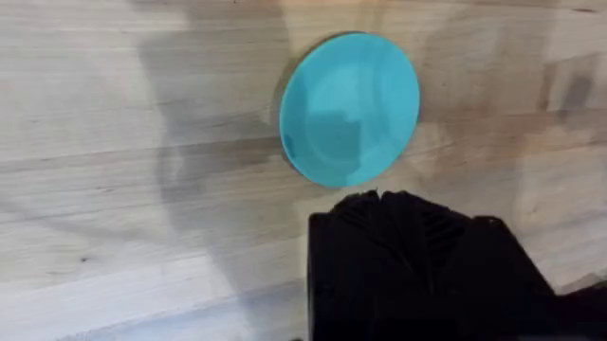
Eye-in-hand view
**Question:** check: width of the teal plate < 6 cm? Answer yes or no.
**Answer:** no

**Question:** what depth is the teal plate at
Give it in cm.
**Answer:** 25.6

